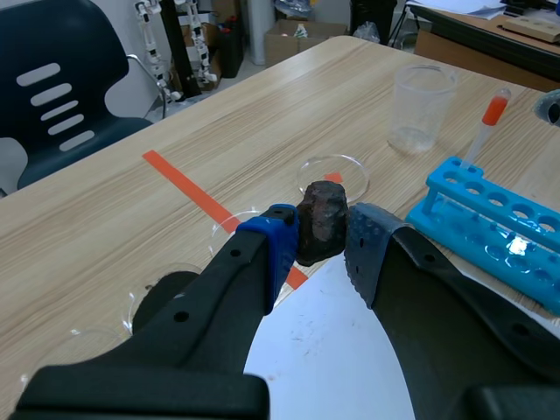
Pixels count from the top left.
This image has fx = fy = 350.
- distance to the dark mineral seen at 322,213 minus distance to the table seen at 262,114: -0.41 metres.
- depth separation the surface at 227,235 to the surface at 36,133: 0.52 metres.
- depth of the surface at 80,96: 0.94 metres.
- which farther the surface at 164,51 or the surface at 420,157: The surface at 164,51.
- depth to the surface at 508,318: 0.08 metres.
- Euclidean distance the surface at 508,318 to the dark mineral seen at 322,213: 0.08 metres.
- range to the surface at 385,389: 0.28 metres.
